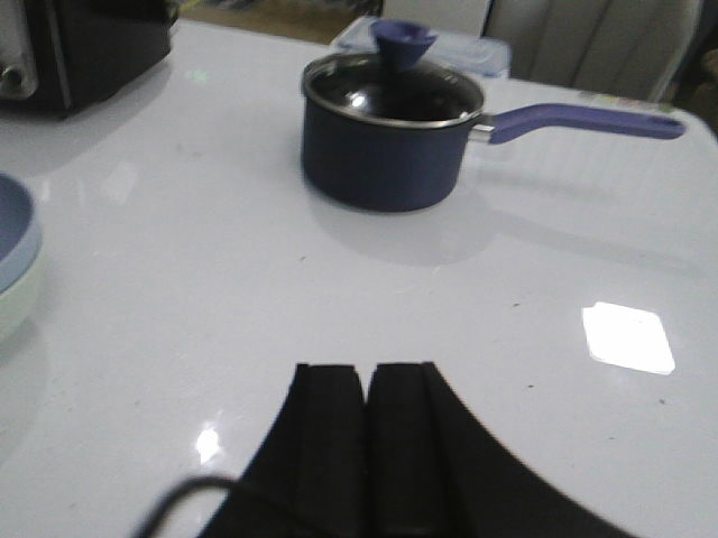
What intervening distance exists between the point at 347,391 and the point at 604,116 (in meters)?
0.476

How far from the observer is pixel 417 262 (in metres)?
0.463

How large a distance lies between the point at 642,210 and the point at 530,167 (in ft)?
0.408

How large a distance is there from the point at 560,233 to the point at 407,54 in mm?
219

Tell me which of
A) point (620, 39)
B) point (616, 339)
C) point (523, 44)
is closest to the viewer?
point (616, 339)

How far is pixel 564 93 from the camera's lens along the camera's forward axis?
0.837 meters

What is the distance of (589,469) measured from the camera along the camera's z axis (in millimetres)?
322

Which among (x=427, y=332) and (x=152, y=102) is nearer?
(x=427, y=332)

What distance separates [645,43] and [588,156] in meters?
0.881

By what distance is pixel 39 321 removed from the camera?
36.3 cm

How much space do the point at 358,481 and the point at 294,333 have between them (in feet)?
1.000

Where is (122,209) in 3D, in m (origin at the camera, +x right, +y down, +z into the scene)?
(-0.199, -0.040, 0.476)

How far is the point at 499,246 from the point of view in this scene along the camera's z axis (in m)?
0.497

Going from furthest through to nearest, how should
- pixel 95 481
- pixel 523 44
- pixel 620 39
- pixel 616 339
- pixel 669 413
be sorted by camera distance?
pixel 523 44
pixel 620 39
pixel 616 339
pixel 669 413
pixel 95 481

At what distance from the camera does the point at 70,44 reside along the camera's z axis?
541 mm

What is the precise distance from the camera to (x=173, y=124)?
614mm

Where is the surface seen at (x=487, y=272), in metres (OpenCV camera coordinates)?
(0.111, 0.014, 0.463)

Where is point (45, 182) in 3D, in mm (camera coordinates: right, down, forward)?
(-275, -66, 495)

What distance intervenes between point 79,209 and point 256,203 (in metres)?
0.147

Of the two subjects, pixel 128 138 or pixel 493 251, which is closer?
pixel 493 251

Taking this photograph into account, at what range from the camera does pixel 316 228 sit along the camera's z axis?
486mm

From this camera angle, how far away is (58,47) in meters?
0.532

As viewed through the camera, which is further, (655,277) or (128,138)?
(128,138)
